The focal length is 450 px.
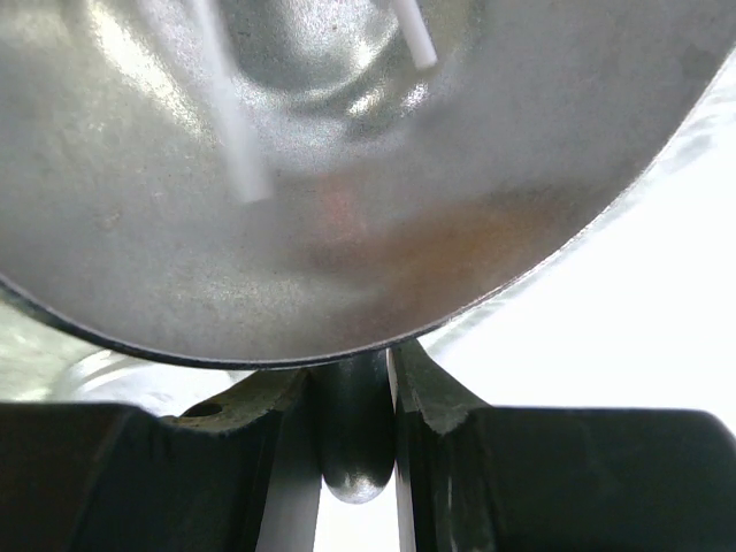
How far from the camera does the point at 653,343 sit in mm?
347

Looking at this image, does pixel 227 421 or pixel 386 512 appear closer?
pixel 227 421

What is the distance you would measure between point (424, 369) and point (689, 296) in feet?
1.10

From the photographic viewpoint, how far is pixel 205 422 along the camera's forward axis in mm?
67

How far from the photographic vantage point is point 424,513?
2.41 inches

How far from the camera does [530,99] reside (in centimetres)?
10.4

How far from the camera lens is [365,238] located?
108 millimetres

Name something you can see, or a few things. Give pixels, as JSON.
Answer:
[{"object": "silver scoop", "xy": [346, 197]}]

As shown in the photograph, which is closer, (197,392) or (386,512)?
(197,392)

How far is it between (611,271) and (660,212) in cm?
6.2

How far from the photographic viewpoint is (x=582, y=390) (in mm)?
363

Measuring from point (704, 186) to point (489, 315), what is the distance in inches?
7.87

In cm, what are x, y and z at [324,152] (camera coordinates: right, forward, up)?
(-1.3, 11.4, 3.1)

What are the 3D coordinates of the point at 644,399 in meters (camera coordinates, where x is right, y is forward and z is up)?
(0.203, 0.339, -0.095)

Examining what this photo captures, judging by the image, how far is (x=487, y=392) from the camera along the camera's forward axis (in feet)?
1.32

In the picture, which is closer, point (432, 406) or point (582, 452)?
point (582, 452)

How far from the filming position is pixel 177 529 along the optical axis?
4.6cm

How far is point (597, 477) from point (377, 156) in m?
0.10
